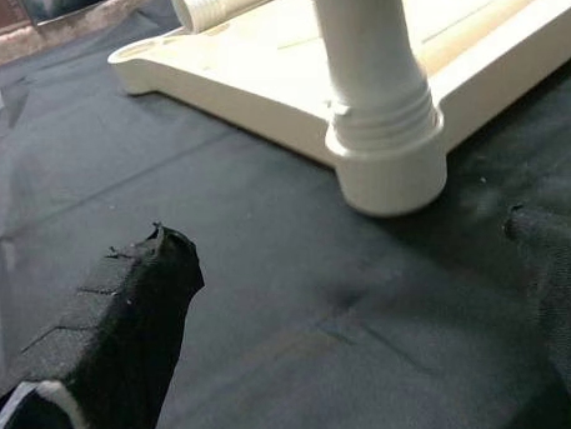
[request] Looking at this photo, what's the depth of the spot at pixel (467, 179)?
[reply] about 23.4 centimeters
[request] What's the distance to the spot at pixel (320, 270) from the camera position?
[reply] about 21.5 centimeters
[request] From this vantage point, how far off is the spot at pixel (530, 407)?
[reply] about 14.4 centimeters
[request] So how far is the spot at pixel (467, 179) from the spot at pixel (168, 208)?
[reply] about 16.0 centimeters
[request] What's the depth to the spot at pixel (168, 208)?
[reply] about 29.2 centimeters
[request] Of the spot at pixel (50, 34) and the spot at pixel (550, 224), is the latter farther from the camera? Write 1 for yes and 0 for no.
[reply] 0
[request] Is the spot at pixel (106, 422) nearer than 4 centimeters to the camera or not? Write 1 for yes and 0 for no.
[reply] 0
